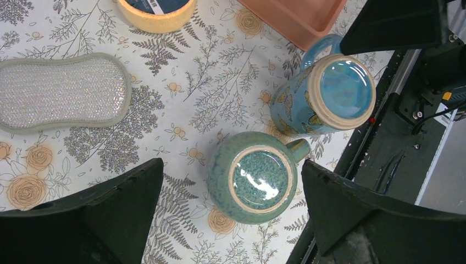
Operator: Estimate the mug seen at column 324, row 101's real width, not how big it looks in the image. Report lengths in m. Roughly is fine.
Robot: 0.12 metres
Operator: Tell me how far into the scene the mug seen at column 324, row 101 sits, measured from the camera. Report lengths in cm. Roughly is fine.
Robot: 24 centimetres
